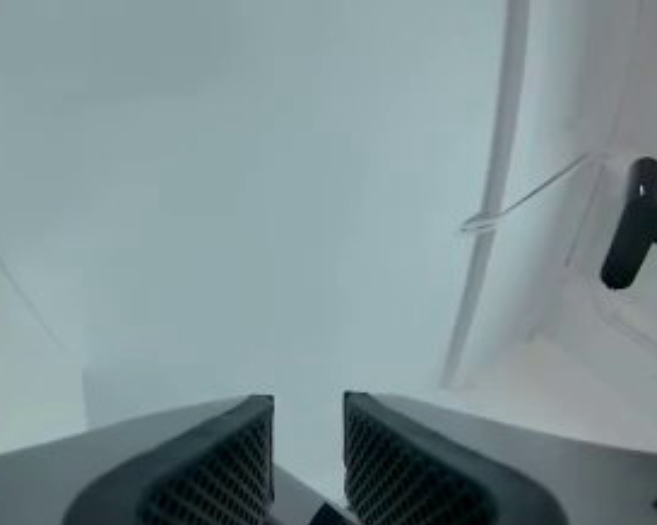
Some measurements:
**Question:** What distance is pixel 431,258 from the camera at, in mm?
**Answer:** 1337 millimetres

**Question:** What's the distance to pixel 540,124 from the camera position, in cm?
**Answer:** 122.0 centimetres

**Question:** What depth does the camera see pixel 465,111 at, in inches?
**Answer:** 39.9 inches

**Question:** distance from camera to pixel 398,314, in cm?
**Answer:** 141.6 centimetres

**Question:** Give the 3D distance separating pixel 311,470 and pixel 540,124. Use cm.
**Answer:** 199.0 centimetres

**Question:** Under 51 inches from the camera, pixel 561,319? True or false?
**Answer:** false

